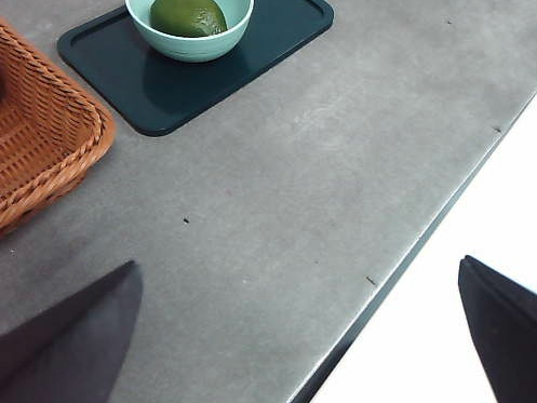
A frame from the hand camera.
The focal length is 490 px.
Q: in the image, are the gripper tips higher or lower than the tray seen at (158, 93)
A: lower
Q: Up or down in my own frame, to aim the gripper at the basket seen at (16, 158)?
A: down
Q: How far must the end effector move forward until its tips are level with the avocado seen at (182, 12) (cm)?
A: 39.2 centimetres
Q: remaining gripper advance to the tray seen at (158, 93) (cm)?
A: 36.2 centimetres
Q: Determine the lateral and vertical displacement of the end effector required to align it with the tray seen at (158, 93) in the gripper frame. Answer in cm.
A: left: 14.1 centimetres and down: 4.1 centimetres
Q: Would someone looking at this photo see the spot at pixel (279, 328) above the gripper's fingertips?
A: no
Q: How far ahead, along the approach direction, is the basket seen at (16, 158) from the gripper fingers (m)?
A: 0.280 metres
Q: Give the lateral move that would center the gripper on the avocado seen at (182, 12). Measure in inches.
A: left: 4.6 inches
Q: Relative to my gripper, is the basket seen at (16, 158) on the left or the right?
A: left
